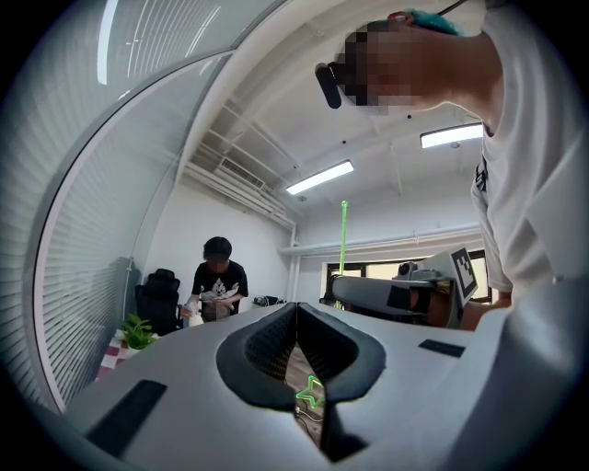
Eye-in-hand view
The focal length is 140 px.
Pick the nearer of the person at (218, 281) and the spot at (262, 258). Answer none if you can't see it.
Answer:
person at (218, 281)
